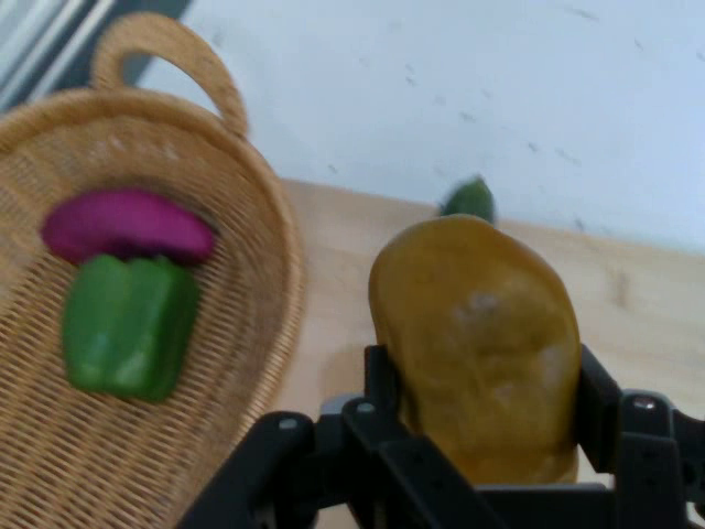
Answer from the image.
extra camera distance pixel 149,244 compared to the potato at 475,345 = 10.3 in
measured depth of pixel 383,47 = 20.5 in
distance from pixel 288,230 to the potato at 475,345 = 9.7 in
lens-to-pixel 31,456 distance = 16.6 in
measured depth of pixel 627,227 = 17.6 in
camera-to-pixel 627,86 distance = 19.0 in
